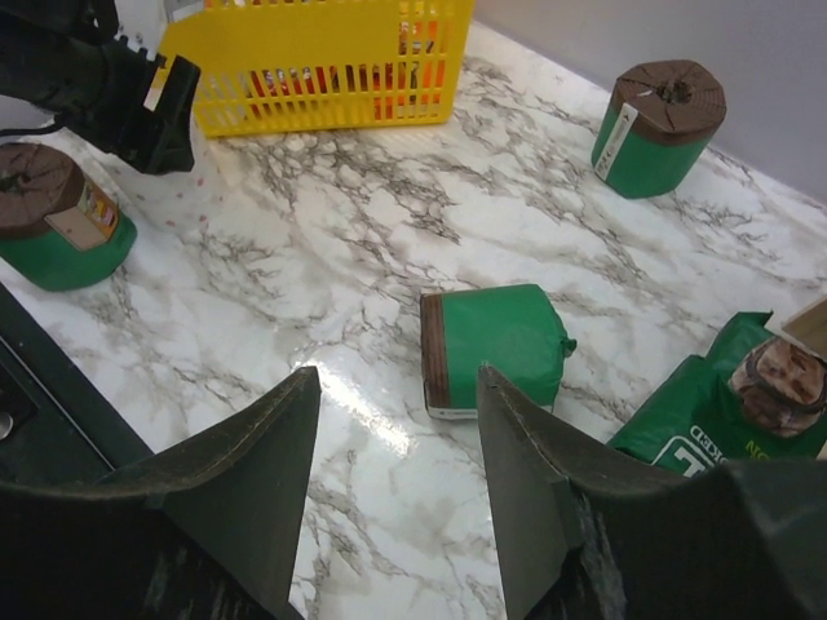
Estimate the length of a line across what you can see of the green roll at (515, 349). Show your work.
Actual size ≈ 13.5 cm
Edge pixels: (421, 358), (575, 344)
Apparent size = √((575 − 421)² + (358 − 344)²) = 155 px
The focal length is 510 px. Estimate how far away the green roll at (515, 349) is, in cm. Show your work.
Depth = focal length × actual size / apparent size = 510 × 13.5 / 155 = 44.4 cm
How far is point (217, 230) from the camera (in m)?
0.596
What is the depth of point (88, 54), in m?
0.365
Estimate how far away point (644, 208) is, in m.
0.603
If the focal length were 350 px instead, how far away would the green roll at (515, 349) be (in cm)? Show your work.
Depth = focal length × actual size / apparent size = 350 × 13.5 / 155 = 30.5 cm
